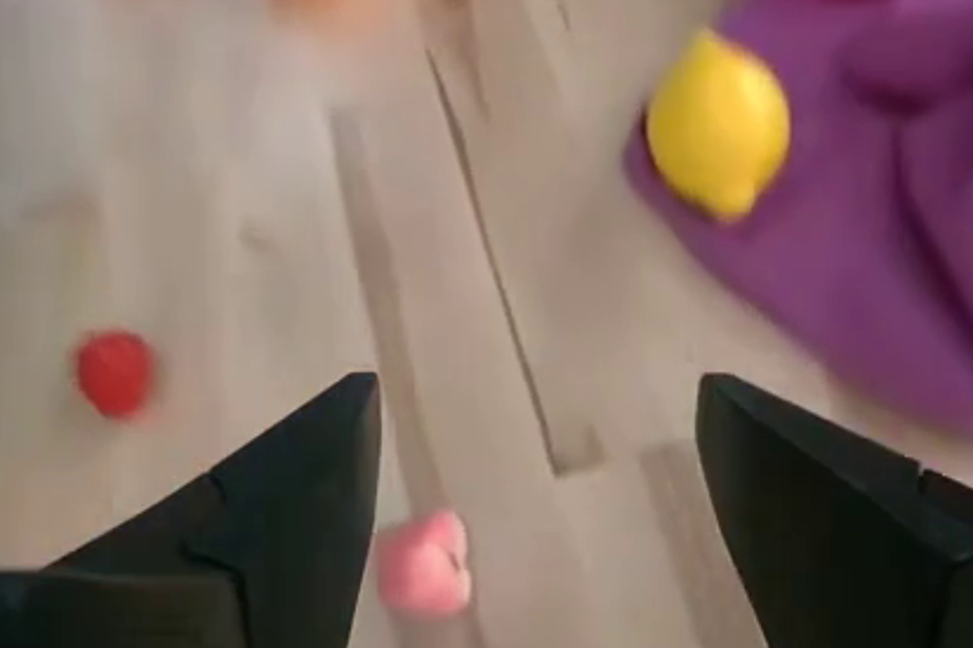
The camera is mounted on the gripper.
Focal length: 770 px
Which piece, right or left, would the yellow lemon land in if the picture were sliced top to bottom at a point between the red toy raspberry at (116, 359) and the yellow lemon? right
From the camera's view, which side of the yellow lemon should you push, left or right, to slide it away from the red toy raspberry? left
